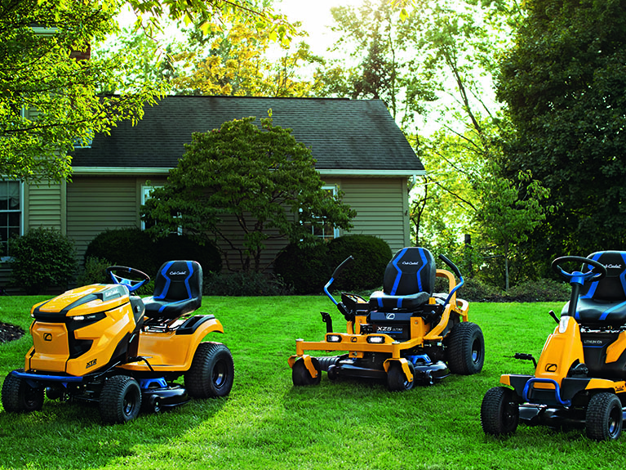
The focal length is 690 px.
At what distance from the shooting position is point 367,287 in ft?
52.4

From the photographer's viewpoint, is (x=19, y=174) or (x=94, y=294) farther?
(x=19, y=174)

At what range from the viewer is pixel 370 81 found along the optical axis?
31.7 metres

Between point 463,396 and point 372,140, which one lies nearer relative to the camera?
point 463,396

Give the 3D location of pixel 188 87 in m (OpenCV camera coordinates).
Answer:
(-5.55, -6.57, 31.00)

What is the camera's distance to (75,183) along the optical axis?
17.1 metres

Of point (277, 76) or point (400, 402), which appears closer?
point (400, 402)

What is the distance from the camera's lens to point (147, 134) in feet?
60.1

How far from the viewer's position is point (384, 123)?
19860 millimetres

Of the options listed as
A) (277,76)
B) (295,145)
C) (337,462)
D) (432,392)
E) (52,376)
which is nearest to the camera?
(337,462)

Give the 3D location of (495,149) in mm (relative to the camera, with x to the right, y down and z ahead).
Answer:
(6736, -3142, 25322)

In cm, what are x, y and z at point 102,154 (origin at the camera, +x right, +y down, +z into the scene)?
(-514, -198, 1713)

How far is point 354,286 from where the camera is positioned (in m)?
15.8

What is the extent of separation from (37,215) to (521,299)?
10958mm

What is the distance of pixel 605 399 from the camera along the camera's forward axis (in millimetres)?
4589

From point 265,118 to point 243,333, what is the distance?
7222 millimetres

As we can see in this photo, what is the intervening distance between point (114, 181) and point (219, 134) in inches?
130

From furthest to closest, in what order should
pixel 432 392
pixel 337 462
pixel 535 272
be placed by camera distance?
1. pixel 535 272
2. pixel 432 392
3. pixel 337 462

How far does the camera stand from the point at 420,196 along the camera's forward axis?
105ft

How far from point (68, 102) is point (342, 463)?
298 inches

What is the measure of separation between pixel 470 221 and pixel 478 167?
7.68 ft

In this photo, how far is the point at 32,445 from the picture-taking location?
4.92 metres

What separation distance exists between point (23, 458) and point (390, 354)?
11.0 ft
